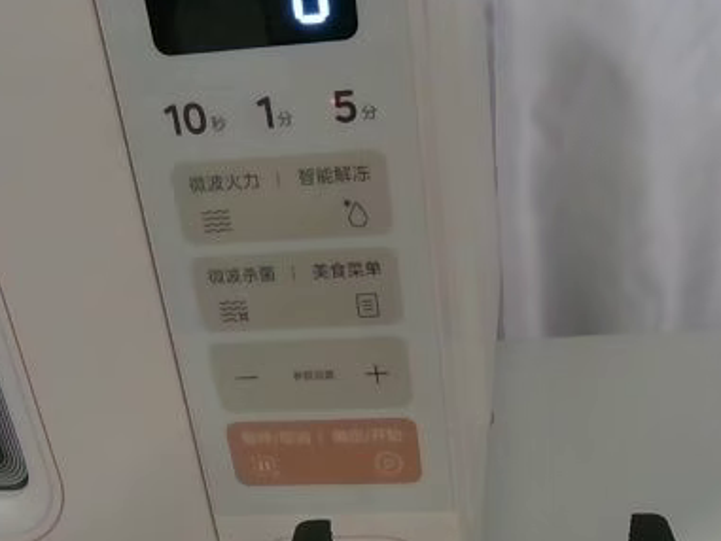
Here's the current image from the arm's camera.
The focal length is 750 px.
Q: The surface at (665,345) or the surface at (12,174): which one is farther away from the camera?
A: the surface at (665,345)
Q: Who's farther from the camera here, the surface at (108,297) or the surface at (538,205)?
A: the surface at (538,205)
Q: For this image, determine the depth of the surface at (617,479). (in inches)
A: 13.1 inches
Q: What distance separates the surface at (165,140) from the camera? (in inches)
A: 8.0 inches
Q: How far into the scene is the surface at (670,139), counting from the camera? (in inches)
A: 19.8 inches
